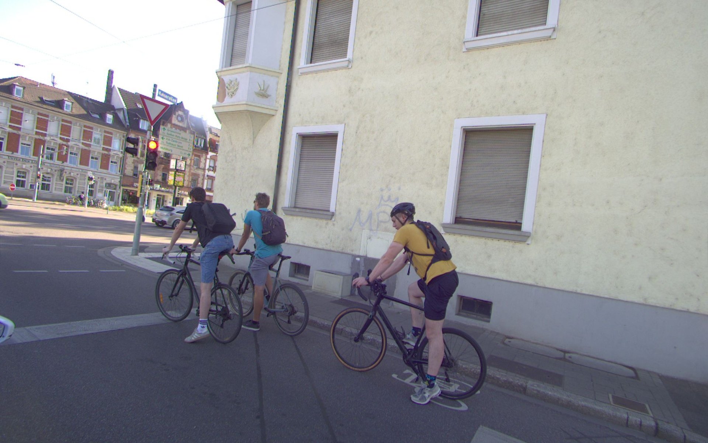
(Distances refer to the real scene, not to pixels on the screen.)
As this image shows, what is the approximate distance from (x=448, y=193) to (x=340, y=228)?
2.48 m

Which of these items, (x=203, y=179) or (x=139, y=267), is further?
(x=203, y=179)

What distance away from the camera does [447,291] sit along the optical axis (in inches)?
138

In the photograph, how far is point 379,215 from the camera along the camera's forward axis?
7557 mm

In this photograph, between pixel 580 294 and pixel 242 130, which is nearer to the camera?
pixel 580 294

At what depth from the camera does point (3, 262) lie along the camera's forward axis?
709cm

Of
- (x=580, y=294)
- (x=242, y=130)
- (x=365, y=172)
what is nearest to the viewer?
(x=580, y=294)

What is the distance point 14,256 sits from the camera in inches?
311

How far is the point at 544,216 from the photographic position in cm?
600

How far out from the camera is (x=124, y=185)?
5506 centimetres

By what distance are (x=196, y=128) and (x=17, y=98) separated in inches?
1020

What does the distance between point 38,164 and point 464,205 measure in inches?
2085

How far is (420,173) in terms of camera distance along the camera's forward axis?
7.12 metres

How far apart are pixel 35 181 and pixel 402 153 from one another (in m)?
51.7

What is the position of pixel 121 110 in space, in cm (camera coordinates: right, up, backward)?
(-3568, 1766, -5535)

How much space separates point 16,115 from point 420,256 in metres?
59.5

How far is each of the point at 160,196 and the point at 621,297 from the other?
72775mm

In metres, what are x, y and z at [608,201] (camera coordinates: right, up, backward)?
(3.87, 0.45, -5.56)

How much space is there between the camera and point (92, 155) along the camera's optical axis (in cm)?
5107

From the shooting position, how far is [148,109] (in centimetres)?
999

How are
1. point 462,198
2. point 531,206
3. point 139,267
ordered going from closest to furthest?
point 531,206
point 462,198
point 139,267

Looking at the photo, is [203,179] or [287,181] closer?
[287,181]

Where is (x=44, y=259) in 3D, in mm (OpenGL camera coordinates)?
(-6923, -594, -8110)
